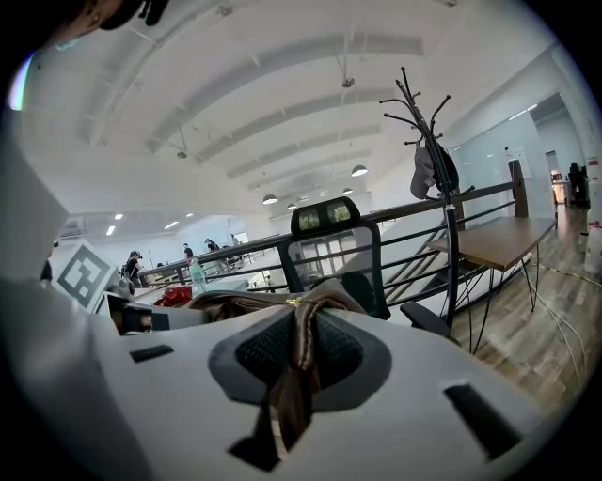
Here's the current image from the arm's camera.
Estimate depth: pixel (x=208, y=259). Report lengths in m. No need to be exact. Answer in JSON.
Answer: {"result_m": 1.2}
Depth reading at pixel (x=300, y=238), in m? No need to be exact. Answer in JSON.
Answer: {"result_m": 0.7}
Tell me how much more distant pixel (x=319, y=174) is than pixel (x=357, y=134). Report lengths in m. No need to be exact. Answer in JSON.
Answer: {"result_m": 1.5}
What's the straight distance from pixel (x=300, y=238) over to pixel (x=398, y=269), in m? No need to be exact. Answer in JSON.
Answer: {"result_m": 2.4}
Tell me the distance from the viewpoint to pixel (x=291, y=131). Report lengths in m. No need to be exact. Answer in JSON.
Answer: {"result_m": 3.3}
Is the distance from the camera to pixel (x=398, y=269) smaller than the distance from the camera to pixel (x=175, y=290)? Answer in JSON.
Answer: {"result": false}
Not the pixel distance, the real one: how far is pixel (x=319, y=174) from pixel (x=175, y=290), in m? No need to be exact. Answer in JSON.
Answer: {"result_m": 5.3}
